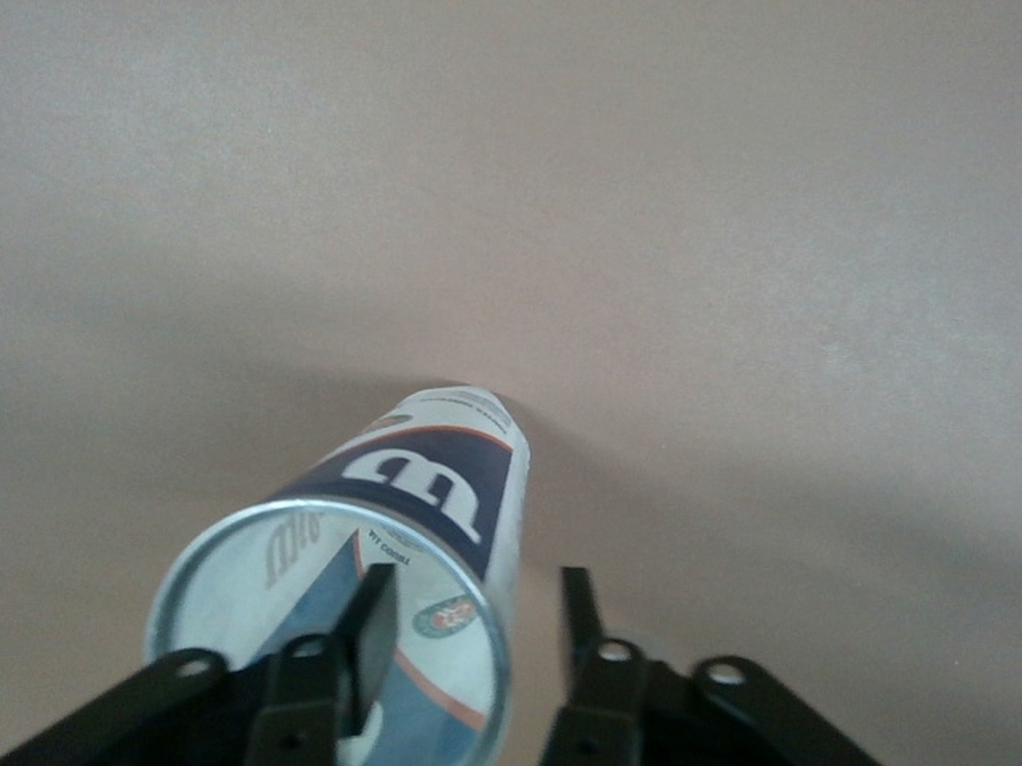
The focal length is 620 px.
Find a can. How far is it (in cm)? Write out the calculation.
Pixel: (420, 495)
Opposite edges: (178, 557), (514, 584)
Apparent size = sqrt((514 - 178)^2 + (584 - 557)^2) = 337 px
Actual size ≈ 7.7 cm
Distance = focal length * actual size / apparent size = 620 * 7.7 / 337 = 14.2 cm
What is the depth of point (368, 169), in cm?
31.3
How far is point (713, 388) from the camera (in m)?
0.320
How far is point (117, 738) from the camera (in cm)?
9.1
